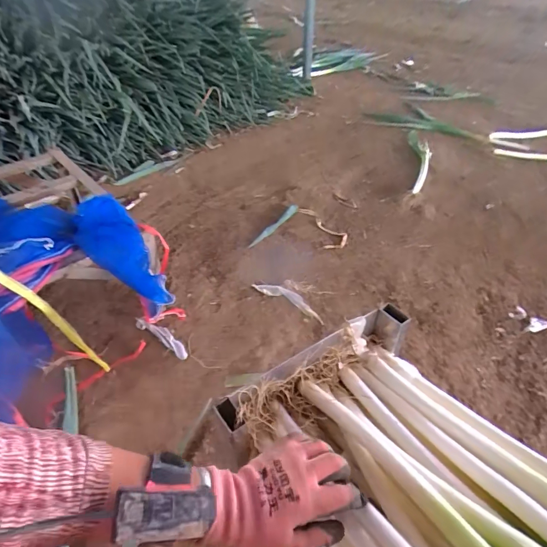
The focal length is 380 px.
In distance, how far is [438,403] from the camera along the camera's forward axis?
0.478 metres

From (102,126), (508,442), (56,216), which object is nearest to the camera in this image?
(508,442)

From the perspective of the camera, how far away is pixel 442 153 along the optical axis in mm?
1520

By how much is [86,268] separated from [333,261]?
0.678m

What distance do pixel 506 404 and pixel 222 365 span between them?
0.617 m

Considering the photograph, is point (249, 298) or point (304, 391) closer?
point (304, 391)

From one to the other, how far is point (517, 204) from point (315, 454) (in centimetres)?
133.9

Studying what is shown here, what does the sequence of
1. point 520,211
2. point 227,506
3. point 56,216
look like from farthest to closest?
point 520,211
point 56,216
point 227,506

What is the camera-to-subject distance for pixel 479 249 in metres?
1.174

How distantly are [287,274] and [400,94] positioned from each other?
158.2 centimetres

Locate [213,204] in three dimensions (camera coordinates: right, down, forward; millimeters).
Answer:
(-213, -245, 1346)

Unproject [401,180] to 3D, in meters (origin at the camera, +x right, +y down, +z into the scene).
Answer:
(0.484, -0.354, 1.428)

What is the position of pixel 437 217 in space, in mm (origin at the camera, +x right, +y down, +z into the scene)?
(562, -190, 1289)

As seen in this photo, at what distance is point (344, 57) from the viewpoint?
228.4 centimetres

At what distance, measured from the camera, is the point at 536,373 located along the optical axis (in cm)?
85.5

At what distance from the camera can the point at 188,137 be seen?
1713 millimetres

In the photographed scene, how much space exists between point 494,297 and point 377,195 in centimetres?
55.5

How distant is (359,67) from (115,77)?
1.494 meters

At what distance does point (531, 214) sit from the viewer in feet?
4.229

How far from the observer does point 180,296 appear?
1.035 metres

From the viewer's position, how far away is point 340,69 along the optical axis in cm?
227.0

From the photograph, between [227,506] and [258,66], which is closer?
[227,506]

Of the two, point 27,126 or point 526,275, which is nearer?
point 526,275
